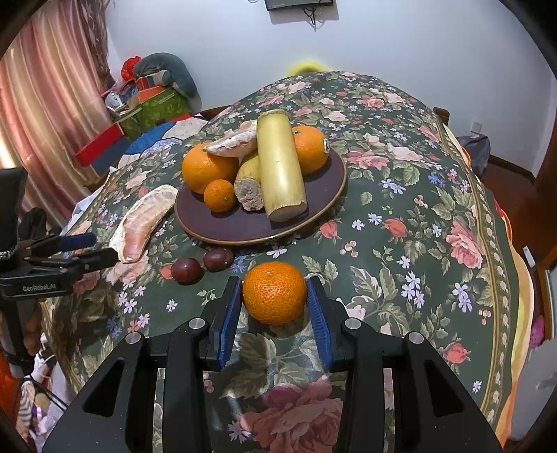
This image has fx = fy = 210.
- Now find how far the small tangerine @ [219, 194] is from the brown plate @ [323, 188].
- Around 10.4 centimetres
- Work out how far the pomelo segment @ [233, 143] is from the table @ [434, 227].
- Around 21.9 centimetres
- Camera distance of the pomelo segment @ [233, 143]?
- Around 19.5 centimetres
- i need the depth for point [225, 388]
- Around 10.8 centimetres
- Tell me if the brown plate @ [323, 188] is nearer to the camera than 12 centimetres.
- No
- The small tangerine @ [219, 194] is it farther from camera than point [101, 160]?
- No
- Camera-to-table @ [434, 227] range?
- Around 17.2 centimetres
